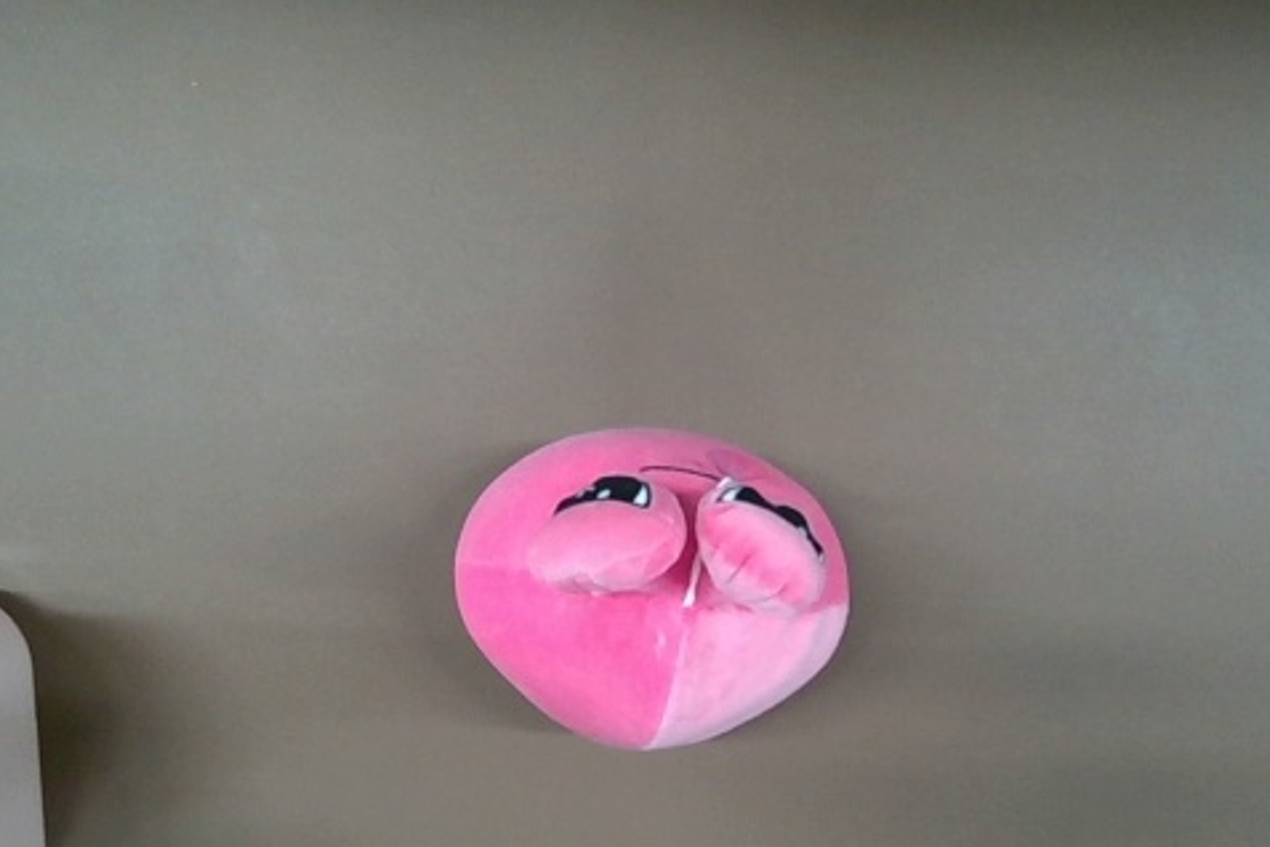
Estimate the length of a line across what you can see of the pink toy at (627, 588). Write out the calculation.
Real size ≈ 18.0 cm
Endpoints: (456, 588), (847, 588)
Size in the image = 847 − 456 = 391 px
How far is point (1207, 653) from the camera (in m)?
0.557
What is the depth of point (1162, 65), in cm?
52.1
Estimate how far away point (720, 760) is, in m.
0.570
